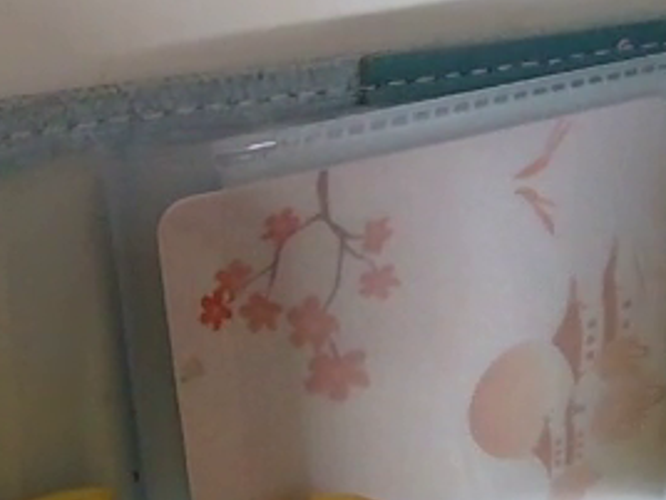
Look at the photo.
When you look at this picture and think about how far things are from the camera, which would you say is nearer, the point at (451, 458) or the point at (28, 90)? The point at (28, 90).
Estimate how far from the lens the point at (142, 252) is. Round it. 3 inches.
Looking at this photo, is the point at (649, 473) farther from the camera than the point at (98, 289)? Yes.
From the camera's point of view, is the point at (1, 481) more than 8 inches away? No.
What distance separates the point at (473, 257) from the camera? Round it. 4 inches.
I need the actual distance from the point at (473, 257) to the point at (28, 90), not the on-screen one. Round it. 2 inches.
